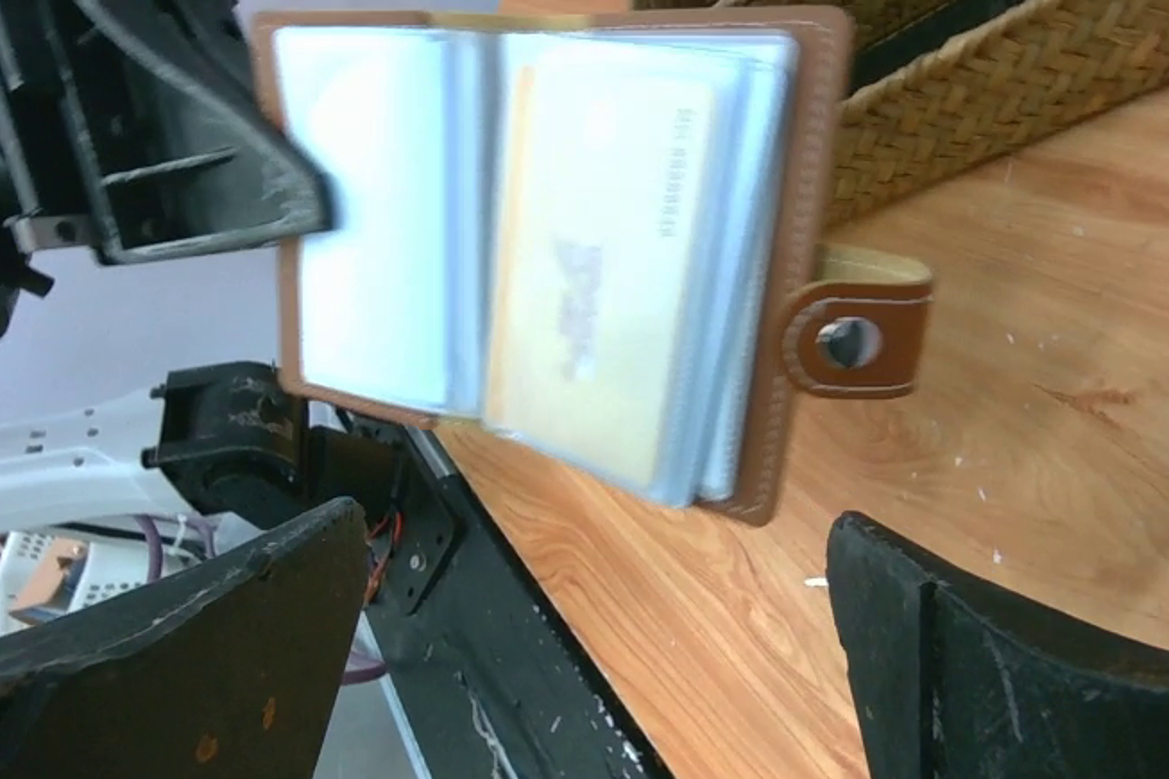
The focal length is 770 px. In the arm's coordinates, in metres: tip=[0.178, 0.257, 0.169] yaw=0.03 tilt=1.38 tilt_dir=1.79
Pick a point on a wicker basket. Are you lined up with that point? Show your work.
Wicker basket: pixel (1053, 61)
Spot straight below the gripper: (945, 618)
Offset right in the image ~ 0.081 m
Offset up in the image ~ 0.154 m
Image right, in the arm's axes = (cos(yaw), sin(yaw)) = (cos(0.03), sin(0.03)) = (1.000, 0.030)
Image up, in the arm's axes = (-sin(yaw), cos(yaw)) = (-0.030, 1.000)
Move = offset right * image right + offset up * image up = 0.081 * (1.000, 0.030) + 0.154 * (-0.030, 1.000) = (0.076, 0.156) m
Goal = tip + move = (0.178, 0.257) + (0.076, 0.156) = (0.254, 0.413) m
Length of the move = sqrt(0.076**2 + 0.156**2) = 0.174 m
Lined up (within 0.02 m)? 0.174 >= 0.02, so no
